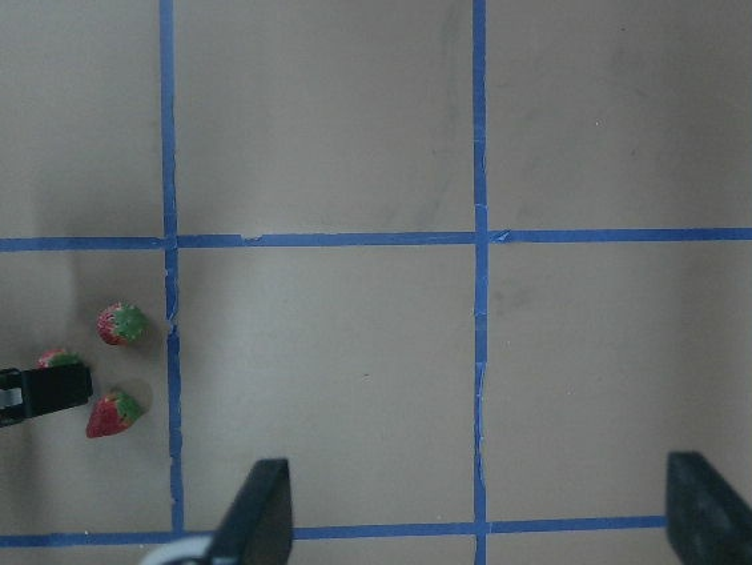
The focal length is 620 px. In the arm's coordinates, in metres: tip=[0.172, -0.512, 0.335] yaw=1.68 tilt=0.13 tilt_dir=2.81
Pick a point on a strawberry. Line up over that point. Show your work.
Strawberry: pixel (116, 411)
Spot straight below the gripper: (425, 325)
Gap right in the picture ≈ -0.232 m
Gap up in the picture ≈ -0.056 m
Picture right, in the arm's axes = (cos(yaw), sin(yaw)) = (cos(1.68), sin(1.68)) = (-0.109, 0.994)
Picture up, in the arm's axes = (-sin(yaw), cos(yaw)) = (-0.994, -0.109)
Move = gap right × picture right + gap up × picture up = -0.232 × (-0.109, 0.994) + (-0.056) × (-0.994, -0.109) = (0.081, -0.225) m
Target = tip + move = (0.172, -0.512) + (0.081, -0.225) = (0.253, -0.737) m
Length of the move = √(0.081² + (-0.225)²) = 0.239 m
Lined up to begin with (within 0.02 m)? 0.239 ≥ 0.02, so no
